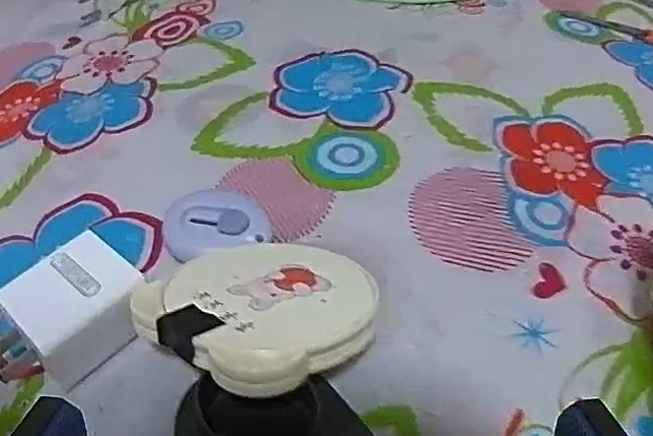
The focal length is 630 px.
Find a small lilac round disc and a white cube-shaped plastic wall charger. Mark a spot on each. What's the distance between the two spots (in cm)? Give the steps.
Small lilac round disc: at (215, 224), depth ≈ 24.6 cm
White cube-shaped plastic wall charger: at (64, 315), depth ≈ 19.5 cm
Gap in the image plane ≈ 5.3 cm
Depth gap = 24.6 - 19.5 = 5.1 cm
Straight-line distance = sqrt(gap in the image plane^2 + depth gap^2) = sqrt(5.3^2 + 5.1^2) = 7.4 cm
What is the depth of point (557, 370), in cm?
20.4
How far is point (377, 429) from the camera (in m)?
0.19
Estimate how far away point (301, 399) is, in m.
0.17
